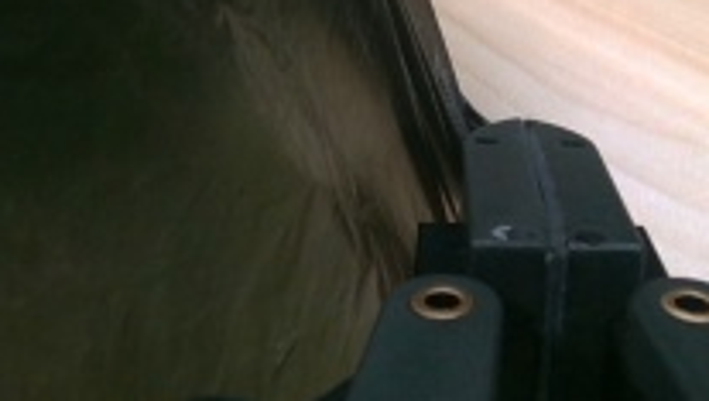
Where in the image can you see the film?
[32, 59]

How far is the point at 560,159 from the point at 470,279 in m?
0.033

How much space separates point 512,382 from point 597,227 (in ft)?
0.063

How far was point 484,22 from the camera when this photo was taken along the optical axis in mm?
286

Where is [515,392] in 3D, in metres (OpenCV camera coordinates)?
(0.018, 0.021, 0.082)

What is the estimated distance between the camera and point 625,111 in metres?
0.243

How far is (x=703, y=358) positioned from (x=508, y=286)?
0.022 meters

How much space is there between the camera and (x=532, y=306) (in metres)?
0.078

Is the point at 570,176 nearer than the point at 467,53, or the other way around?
the point at 570,176

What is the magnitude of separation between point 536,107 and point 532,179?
6.77 inches

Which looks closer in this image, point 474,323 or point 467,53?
point 474,323

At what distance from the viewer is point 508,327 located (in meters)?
0.079

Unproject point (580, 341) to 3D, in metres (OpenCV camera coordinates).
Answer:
(0.024, 0.015, 0.078)

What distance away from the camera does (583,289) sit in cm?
7.6

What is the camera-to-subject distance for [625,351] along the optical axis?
70mm

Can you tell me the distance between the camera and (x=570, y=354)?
79 millimetres

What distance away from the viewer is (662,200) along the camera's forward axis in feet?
0.724

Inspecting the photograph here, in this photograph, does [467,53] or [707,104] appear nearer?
[707,104]
